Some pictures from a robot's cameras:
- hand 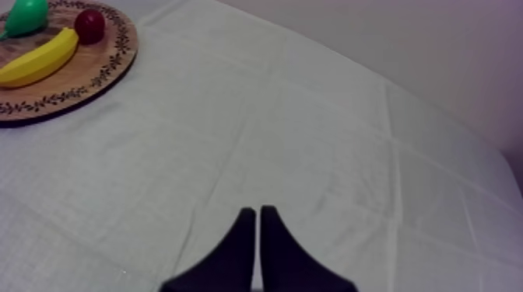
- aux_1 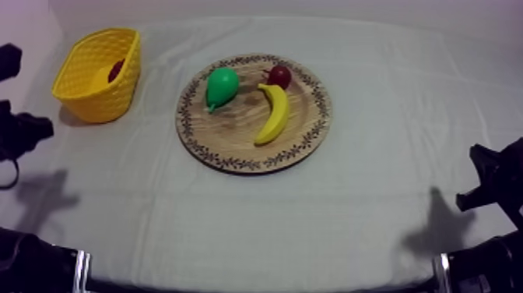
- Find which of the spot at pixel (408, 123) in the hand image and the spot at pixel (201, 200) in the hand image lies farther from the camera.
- In terms of distance to the camera, between the spot at pixel (408, 123) in the hand image and the spot at pixel (201, 200) in the hand image the larger belongs to the spot at pixel (408, 123) in the hand image.
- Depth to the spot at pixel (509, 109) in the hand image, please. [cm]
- The spot at pixel (509, 109) in the hand image lies at roughly 55.2 centimetres from the camera.
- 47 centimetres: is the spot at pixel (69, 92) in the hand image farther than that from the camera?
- no
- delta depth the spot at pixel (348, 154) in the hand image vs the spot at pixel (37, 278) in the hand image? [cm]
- Relative to the spot at pixel (37, 278) in the hand image, the spot at pixel (348, 154) in the hand image is further back by 21.0 centimetres.
